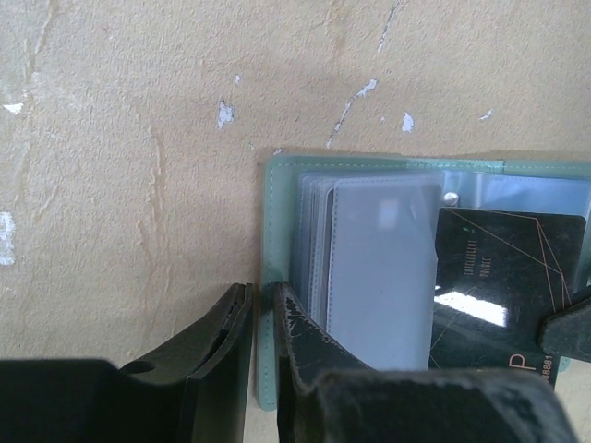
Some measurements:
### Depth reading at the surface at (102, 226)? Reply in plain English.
The surface at (102, 226) sits 132 millimeters from the camera.

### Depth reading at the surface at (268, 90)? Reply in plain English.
The surface at (268, 90) sits 138 millimeters from the camera.

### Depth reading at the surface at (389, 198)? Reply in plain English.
The surface at (389, 198) sits 148 millimeters from the camera.

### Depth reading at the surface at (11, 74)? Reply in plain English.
The surface at (11, 74) sits 115 millimeters from the camera.

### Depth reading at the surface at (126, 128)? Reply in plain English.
The surface at (126, 128) sits 127 millimeters from the camera.

